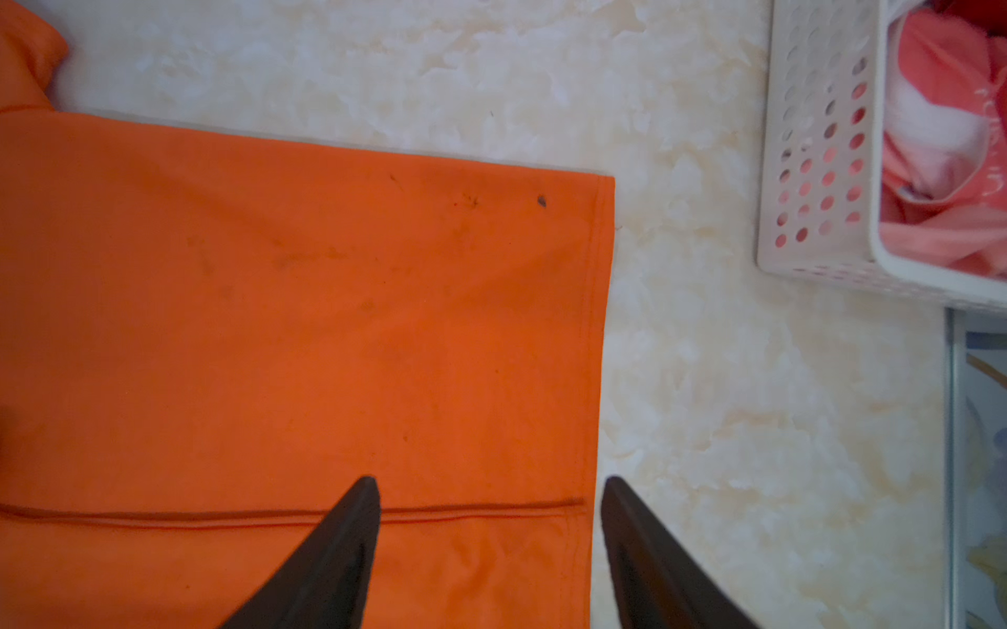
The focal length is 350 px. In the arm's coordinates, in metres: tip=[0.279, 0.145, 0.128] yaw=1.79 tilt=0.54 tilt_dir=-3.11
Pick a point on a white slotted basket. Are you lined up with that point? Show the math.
White slotted basket: at (818, 163)
Going straight down, the gripper lands at: (473, 405)
Offset right in the picture ≈ 0.215 m
Offset up in the picture ≈ 0.143 m
Picture right, in the arm's axes = (cos(yaw), sin(yaw)) = (cos(1.79), sin(1.79)) = (-0.217, 0.976)
Picture up, in the arm's axes = (-sin(yaw), cos(yaw)) = (-0.976, -0.217)
Move = offset right * picture right + offset up * picture up = 0.215 * (-0.217, 0.976) + 0.143 * (-0.976, -0.217) = (-0.186, 0.179) m
New position = tip + move = (0.279, 0.145) + (-0.186, 0.179) = (0.093, 0.324) m
Length of the move = sqrt((-0.186)^2 + 0.179^2) = 0.258 m
Lined up (within 0.02 m)? 0.258 >= 0.02, so no
